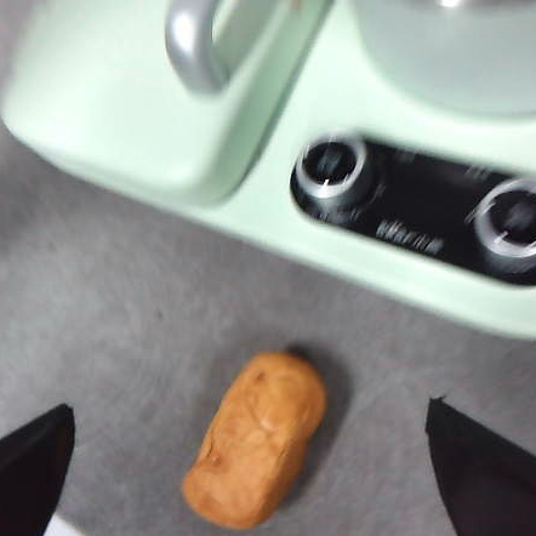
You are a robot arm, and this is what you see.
(1) Measure the potato for me, longest side. Tell me briefly.
Solution: Roughly 3.6 inches at its longest.
(2) how wide is the potato, more than 0.98 inches?
Solution: Yes.
(3) How far from the camera would you say the potato is? Tell me briefly.
Solution: Maybe 10.4 inches.
